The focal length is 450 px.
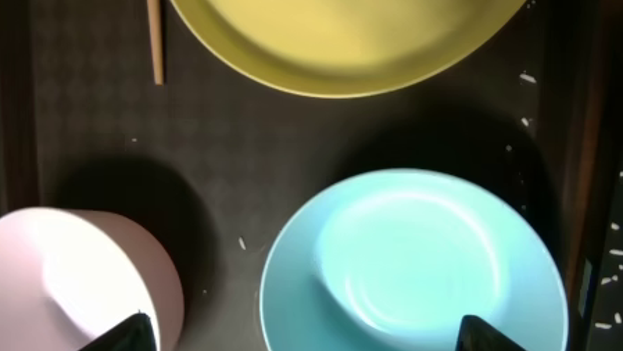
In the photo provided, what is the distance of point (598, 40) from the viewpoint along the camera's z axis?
0.631ft

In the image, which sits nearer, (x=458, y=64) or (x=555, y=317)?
(x=555, y=317)

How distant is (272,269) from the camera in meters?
0.191

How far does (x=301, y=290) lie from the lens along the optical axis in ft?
0.711

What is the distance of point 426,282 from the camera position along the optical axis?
0.715 feet

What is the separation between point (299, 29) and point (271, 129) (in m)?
0.050

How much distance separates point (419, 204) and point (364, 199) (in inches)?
1.03

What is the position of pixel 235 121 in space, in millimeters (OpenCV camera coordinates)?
(-39, -28, 233)

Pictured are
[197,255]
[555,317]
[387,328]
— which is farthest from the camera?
[197,255]

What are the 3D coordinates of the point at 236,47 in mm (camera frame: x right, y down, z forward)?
(-36, -62, 220)

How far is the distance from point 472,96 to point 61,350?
0.883ft

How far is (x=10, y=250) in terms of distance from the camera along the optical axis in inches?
9.34

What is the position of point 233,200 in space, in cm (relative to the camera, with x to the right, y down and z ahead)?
(-4.1, 1.3, 23.8)

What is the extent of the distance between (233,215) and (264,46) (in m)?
0.088

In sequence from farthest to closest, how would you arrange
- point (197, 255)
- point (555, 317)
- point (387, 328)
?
point (197, 255), point (387, 328), point (555, 317)

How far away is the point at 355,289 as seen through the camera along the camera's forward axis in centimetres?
22.7

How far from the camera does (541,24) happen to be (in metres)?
0.197

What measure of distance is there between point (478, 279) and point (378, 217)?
0.055m

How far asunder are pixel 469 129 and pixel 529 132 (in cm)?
2.5

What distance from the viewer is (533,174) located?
20.4 cm

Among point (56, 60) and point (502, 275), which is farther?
point (56, 60)

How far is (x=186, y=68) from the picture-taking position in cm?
23.6
